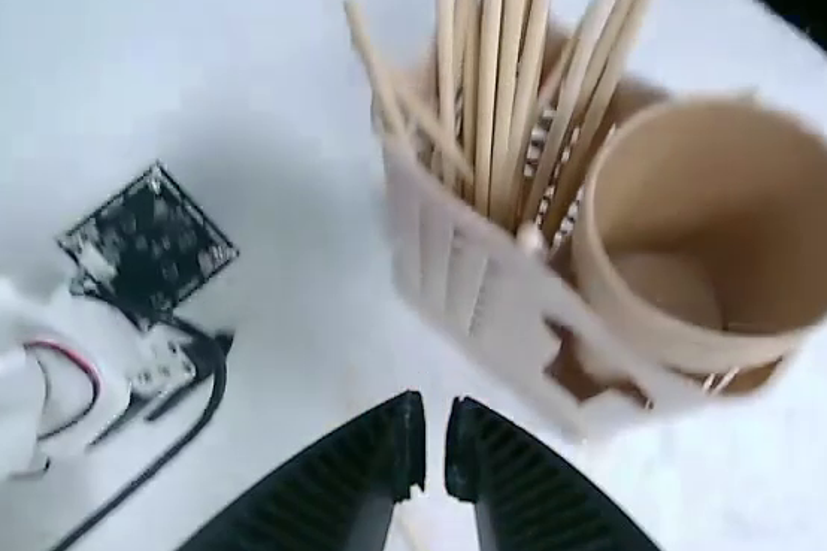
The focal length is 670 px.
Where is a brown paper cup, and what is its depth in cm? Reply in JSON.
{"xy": [721, 230], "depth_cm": 24.1}
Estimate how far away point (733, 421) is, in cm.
36.1
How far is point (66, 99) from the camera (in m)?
0.401
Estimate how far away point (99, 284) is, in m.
0.197
